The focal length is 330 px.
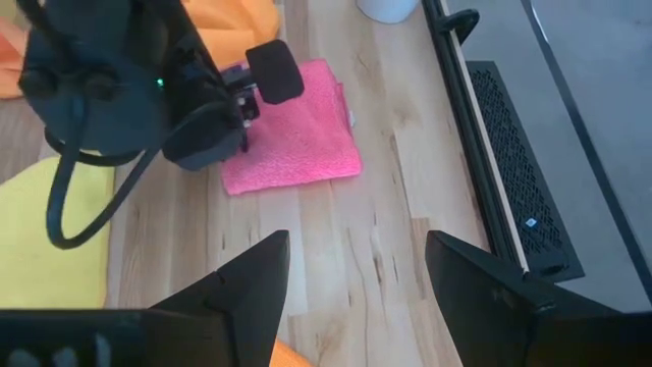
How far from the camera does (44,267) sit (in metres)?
0.30

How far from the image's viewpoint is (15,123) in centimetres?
34.0

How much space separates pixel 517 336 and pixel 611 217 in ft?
6.43

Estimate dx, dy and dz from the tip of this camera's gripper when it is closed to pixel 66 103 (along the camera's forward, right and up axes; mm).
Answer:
(55, -141, 60)

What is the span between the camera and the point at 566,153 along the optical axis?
1.62 metres

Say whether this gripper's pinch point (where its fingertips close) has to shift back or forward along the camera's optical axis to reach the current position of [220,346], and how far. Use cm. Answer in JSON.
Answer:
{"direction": "back", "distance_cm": 5.5}

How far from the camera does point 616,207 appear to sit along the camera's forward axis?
1559mm

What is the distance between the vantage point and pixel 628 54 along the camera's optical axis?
202.3 cm

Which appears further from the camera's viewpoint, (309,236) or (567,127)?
(567,127)

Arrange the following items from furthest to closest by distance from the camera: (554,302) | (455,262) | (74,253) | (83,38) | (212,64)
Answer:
(74,253) > (212,64) > (83,38) > (455,262) > (554,302)

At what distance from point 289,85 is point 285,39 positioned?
195 millimetres

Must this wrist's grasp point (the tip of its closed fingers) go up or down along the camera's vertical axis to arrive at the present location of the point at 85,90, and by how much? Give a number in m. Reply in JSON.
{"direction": "up", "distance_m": 0.065}

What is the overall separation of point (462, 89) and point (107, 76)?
0.43 meters

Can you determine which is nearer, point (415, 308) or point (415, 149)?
point (415, 308)

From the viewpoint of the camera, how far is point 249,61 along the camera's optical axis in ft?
0.99

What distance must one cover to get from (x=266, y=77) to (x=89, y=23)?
0.493 ft

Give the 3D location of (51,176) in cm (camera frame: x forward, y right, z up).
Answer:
(32.8, -27.7, 0.9)

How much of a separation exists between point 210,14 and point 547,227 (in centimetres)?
78.6

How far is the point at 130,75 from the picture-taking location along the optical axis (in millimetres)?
163

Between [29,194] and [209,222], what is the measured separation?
0.17 meters

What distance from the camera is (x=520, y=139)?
830 millimetres

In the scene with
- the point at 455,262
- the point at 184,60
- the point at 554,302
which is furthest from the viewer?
the point at 184,60

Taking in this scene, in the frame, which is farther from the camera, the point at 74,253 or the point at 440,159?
the point at 440,159

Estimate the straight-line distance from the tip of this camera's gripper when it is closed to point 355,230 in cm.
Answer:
26.6

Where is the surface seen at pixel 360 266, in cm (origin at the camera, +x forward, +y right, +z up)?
(35.9, 3.6, -8.8)

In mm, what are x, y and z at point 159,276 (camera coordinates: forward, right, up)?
(316, -161, -88)

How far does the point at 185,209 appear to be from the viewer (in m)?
0.34
